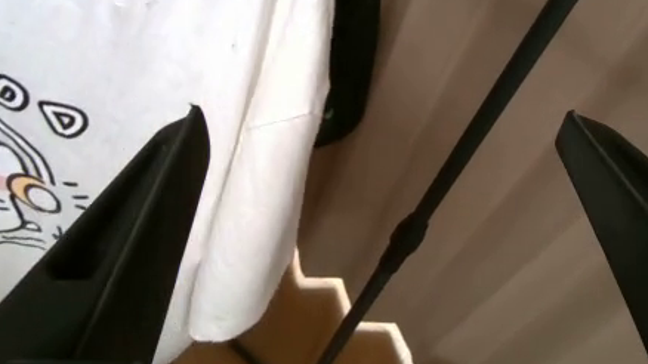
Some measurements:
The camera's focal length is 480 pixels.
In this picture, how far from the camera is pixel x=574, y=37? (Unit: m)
Looks like 0.653 m.
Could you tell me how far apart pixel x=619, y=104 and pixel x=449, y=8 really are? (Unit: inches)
Approximately 11.7 in.
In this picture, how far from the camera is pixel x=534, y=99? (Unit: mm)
Pixel x=534, y=99 sits about 755 mm away.
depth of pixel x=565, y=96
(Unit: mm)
Roughly 719 mm.
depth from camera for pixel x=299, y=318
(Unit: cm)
126.7 cm.
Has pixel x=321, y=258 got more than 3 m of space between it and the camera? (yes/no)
No
